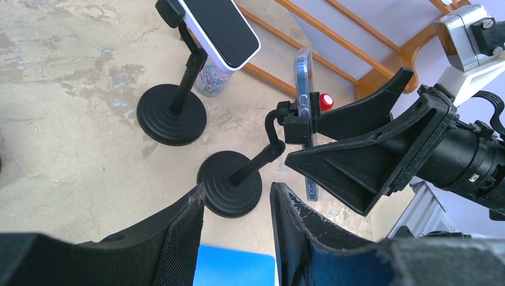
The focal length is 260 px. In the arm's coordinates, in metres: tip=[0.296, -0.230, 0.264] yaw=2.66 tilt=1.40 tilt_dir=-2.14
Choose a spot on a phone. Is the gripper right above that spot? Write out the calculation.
Phone: at (304, 83)
Where the gripper would land: (163, 251)
Error right in the picture ~ 0.050 m
Error up in the picture ~ 0.101 m
Picture right, in the arm's axes = (cos(yaw), sin(yaw)) = (cos(2.66), sin(2.66)) = (-0.886, 0.463)
Picture up, in the arm's axes = (-sin(yaw), cos(yaw)) = (-0.463, -0.886)
Move = error right * picture right + error up * picture up = 0.050 * (-0.886, 0.463) + 0.101 * (-0.463, -0.886) = (-0.091, -0.066) m
New position = tip + move = (0.296, -0.230) + (-0.091, -0.066) = (0.205, -0.296) m
Distance to move = sqrt((-0.091)**2 + (-0.066)**2) = 0.112 m
Lined up (within 0.02 m)? 0.112 >= 0.02, so no
